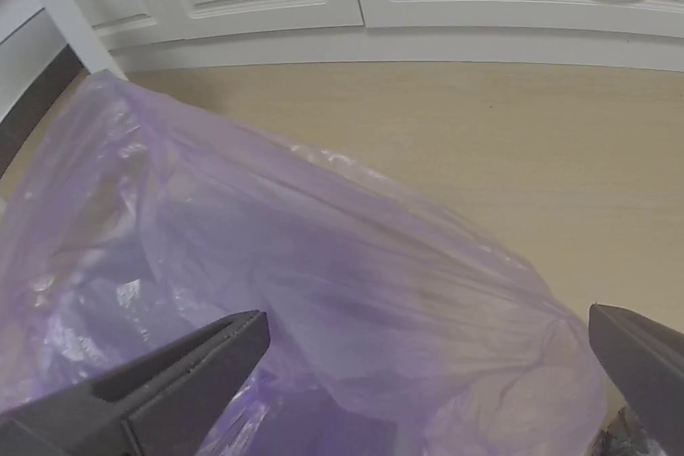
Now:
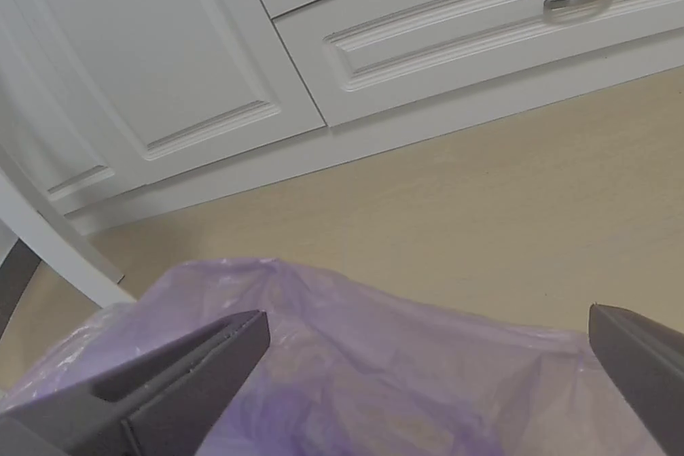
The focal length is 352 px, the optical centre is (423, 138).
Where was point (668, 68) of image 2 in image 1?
[680, 71]
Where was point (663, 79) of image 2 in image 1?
[672, 79]
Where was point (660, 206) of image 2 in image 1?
[622, 183]
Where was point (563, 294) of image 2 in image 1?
[519, 222]
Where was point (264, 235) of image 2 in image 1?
[286, 107]
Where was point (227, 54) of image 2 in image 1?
out of view
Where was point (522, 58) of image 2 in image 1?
[553, 19]
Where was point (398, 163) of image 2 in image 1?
[418, 75]
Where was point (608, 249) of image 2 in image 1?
[567, 200]
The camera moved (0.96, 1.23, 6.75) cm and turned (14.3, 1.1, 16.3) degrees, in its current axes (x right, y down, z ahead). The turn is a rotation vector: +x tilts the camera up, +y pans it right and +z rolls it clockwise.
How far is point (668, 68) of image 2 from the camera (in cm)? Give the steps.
Match in image 1: (680, 71)
Lens distortion: too large to triangulate
Estimated depth ≈ 51.7 cm
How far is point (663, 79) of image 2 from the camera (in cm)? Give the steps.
Match in image 1: (672, 79)
Lens distortion: too large to triangulate
Estimated depth ≈ 50.9 cm
